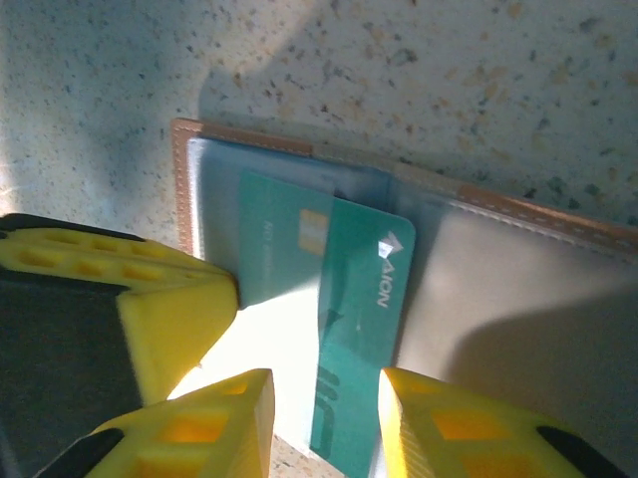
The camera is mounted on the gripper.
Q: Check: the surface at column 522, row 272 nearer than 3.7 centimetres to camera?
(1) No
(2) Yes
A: (1)
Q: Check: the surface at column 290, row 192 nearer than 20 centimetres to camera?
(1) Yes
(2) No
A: (1)
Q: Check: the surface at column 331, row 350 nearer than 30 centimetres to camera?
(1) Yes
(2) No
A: (1)
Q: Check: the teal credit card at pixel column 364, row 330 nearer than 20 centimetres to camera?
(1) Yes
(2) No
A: (1)
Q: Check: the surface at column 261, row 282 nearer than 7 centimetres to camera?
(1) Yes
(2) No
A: (2)
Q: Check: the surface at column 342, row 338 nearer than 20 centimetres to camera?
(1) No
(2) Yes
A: (2)
